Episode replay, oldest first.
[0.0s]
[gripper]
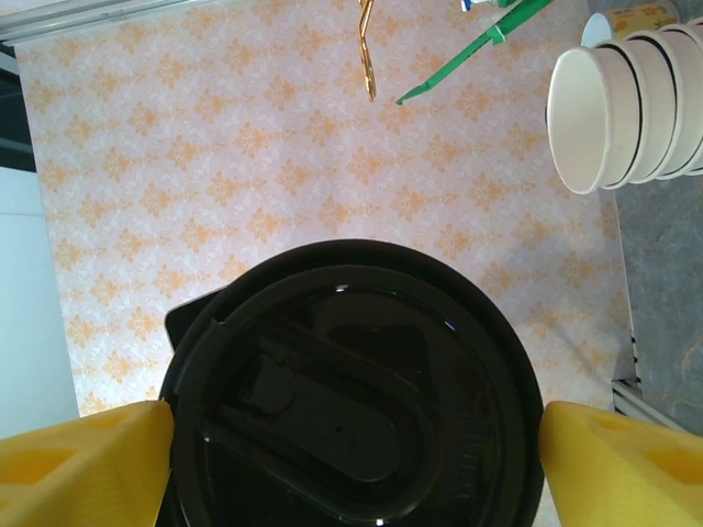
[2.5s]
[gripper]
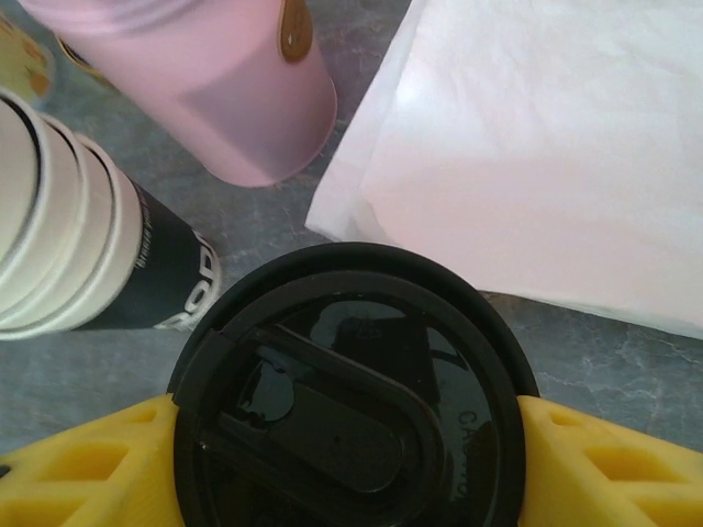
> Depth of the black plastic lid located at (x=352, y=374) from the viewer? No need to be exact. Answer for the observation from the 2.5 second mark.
~8 cm
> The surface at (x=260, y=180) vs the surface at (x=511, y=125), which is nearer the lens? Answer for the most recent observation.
the surface at (x=511, y=125)
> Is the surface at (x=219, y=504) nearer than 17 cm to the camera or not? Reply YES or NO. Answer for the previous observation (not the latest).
YES
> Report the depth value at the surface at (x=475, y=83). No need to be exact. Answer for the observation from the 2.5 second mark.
~22 cm
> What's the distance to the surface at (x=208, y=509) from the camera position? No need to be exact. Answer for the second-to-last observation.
~9 cm
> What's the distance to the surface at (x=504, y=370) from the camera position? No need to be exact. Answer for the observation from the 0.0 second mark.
~8 cm
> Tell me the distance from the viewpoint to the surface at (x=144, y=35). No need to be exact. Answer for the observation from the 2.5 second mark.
~16 cm
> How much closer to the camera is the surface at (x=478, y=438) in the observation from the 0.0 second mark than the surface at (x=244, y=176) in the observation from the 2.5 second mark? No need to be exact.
19 cm
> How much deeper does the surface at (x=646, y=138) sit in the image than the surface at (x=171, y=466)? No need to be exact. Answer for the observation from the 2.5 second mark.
~13 cm
